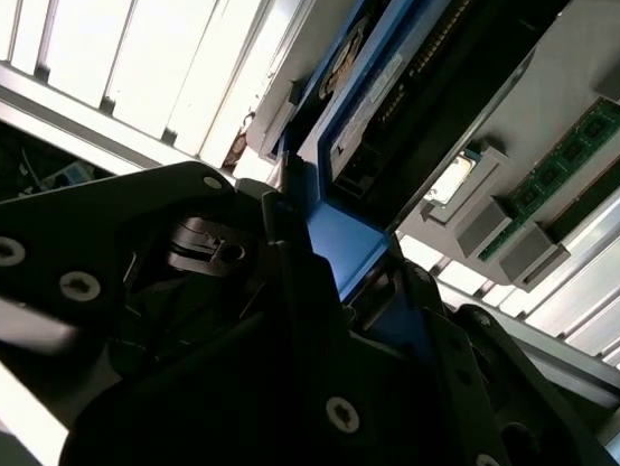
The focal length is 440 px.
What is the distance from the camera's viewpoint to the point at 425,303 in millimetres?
116

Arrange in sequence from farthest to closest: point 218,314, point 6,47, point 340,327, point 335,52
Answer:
point 6,47 → point 335,52 → point 218,314 → point 340,327

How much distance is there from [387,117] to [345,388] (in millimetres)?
79

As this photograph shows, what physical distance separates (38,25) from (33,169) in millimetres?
1120

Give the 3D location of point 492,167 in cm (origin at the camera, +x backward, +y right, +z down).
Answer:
(-25.5, 10.4, -3.7)

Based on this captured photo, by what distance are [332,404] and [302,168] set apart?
104 mm

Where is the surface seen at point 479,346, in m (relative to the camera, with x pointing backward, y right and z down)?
(-0.115, 0.044, 0.029)

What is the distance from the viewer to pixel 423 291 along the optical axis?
0.396 feet

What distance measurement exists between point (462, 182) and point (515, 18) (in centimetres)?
15.8

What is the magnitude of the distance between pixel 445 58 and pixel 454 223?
17.5 centimetres

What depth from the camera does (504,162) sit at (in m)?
0.251

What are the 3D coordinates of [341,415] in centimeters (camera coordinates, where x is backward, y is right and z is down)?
(-6.6, 0.5, 2.7)

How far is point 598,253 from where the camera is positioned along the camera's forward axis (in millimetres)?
304

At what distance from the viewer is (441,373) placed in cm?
8.6

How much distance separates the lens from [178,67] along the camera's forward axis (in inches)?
9.67

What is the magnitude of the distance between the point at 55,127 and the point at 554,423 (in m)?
0.288

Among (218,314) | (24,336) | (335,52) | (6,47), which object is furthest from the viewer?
(6,47)

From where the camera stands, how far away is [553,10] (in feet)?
0.339

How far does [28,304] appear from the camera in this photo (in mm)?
60

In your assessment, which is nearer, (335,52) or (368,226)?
(368,226)

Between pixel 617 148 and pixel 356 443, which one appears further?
pixel 617 148

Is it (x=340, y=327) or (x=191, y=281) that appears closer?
(x=340, y=327)

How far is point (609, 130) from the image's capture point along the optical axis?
0.226 m
